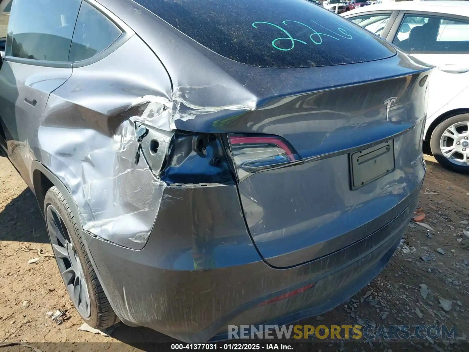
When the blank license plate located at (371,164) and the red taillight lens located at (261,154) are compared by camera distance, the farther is the blank license plate.
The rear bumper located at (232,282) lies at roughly 2.35 meters from the camera.
